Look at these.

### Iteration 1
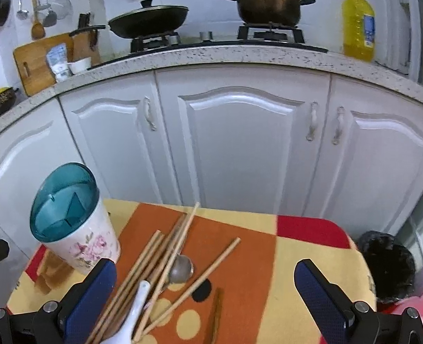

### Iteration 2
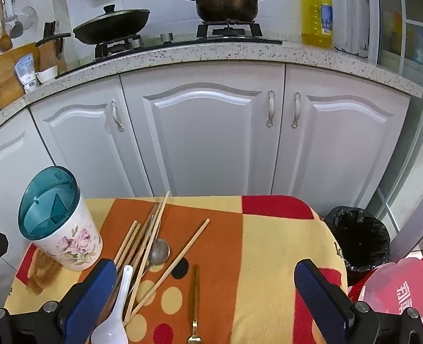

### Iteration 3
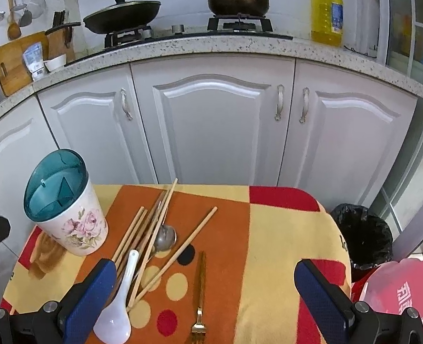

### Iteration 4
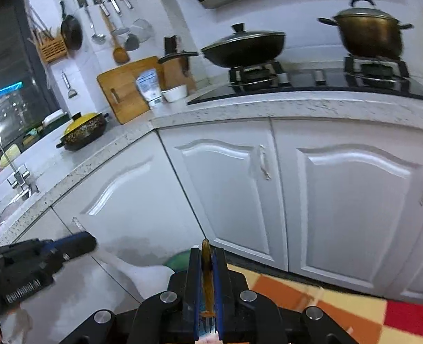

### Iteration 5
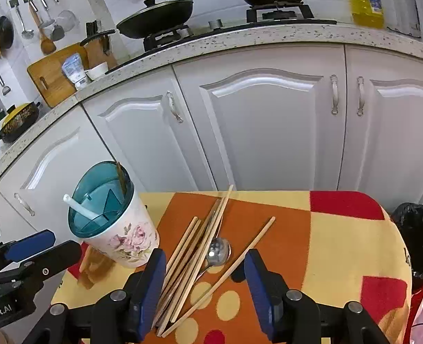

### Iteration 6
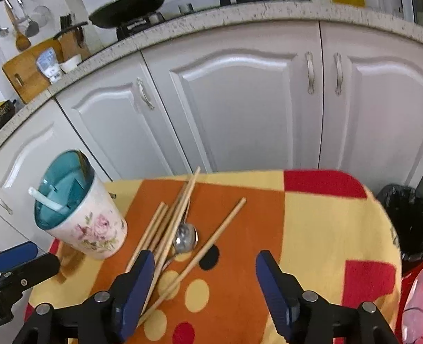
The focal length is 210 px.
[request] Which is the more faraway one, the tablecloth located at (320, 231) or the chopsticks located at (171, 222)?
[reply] the chopsticks
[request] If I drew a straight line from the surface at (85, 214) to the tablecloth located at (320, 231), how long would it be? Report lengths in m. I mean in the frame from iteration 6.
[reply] 0.30 m
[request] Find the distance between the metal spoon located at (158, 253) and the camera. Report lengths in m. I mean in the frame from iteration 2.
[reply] 0.29 m
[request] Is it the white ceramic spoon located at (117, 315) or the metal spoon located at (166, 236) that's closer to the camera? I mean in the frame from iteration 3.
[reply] the white ceramic spoon
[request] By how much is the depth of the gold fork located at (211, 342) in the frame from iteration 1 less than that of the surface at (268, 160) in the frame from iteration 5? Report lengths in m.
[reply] 0.46 m
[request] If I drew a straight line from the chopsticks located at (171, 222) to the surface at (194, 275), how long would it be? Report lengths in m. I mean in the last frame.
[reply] 0.08 m
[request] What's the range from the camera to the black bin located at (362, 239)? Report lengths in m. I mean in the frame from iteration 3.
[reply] 0.64 m
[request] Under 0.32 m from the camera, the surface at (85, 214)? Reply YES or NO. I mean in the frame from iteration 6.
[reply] YES
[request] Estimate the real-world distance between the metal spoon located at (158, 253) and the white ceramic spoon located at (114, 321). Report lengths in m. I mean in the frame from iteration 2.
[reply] 0.13 m
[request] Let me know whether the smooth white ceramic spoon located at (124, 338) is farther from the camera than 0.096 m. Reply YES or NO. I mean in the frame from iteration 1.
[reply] YES
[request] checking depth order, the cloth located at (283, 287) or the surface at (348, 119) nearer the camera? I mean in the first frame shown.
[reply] the cloth located at (283, 287)
